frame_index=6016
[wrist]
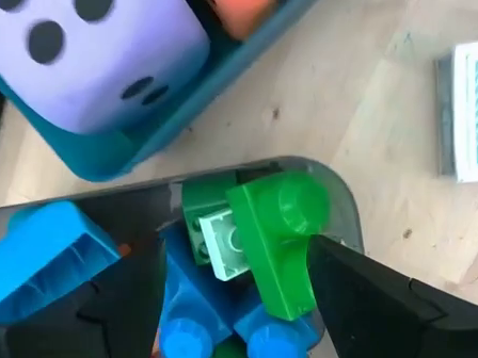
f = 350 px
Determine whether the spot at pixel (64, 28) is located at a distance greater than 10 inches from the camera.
nope
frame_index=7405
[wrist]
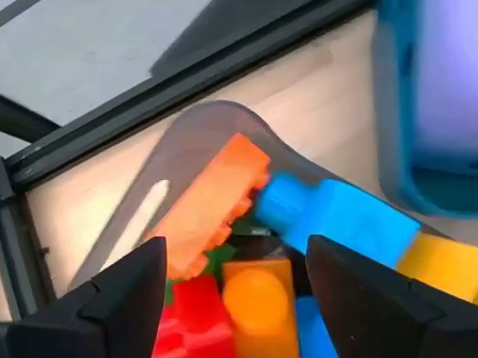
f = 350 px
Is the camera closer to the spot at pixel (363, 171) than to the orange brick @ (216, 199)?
nope
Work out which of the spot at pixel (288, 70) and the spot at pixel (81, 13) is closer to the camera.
spot at pixel (288, 70)
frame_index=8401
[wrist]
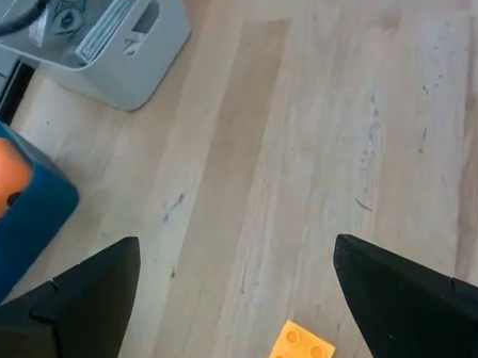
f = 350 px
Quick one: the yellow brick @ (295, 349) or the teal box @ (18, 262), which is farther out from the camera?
teal box
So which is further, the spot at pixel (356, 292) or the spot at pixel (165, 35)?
spot at pixel (165, 35)
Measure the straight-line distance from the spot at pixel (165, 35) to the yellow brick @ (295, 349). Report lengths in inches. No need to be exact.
12
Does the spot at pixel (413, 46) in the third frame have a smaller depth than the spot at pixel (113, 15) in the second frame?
yep
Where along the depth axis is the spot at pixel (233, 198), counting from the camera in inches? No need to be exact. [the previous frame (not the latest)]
5
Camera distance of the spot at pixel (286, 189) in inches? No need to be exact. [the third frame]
11
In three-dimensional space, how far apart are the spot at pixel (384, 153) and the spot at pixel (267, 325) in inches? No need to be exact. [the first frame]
5
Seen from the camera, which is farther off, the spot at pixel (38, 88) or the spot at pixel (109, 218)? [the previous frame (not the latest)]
spot at pixel (38, 88)
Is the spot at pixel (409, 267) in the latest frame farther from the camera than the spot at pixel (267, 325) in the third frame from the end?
nope
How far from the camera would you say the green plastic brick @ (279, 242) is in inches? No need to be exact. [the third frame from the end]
6
